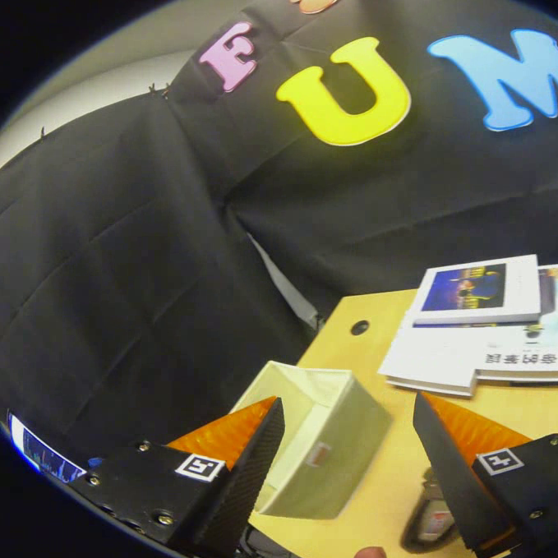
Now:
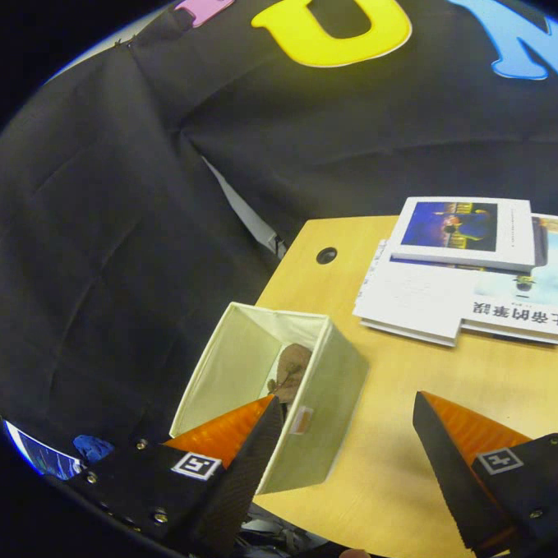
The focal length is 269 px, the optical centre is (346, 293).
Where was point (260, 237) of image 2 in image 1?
[302, 315]
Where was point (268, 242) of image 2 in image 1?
[309, 319]
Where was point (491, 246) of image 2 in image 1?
[500, 302]
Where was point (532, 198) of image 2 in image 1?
[539, 251]
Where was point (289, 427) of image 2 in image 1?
[305, 457]
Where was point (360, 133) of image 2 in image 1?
[383, 212]
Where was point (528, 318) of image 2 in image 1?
[538, 361]
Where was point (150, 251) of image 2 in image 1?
[197, 314]
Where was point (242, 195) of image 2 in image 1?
[285, 273]
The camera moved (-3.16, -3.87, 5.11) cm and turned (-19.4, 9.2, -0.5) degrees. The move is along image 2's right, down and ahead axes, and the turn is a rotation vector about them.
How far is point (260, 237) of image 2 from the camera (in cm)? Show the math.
In image 1: (302, 315)
Lens distortion: too large to triangulate
Depth ≈ 108.5 cm
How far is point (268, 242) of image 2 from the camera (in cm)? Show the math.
In image 1: (309, 319)
Lens distortion: too large to triangulate
Depth ≈ 111.6 cm
